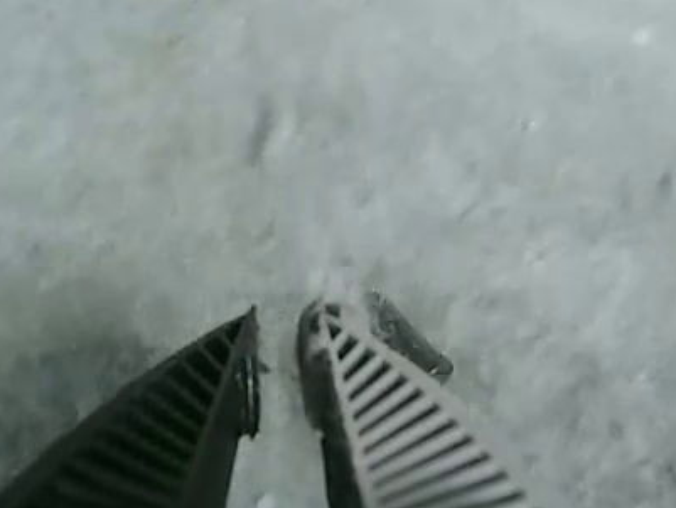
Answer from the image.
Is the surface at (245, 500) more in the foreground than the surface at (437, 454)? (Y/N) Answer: N
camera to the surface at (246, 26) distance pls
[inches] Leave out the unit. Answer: 12.9
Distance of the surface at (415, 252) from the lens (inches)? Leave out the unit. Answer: 10.0
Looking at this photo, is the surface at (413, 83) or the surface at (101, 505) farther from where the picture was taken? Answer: surface at (413, 83)
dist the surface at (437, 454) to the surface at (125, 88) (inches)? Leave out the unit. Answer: 9.8
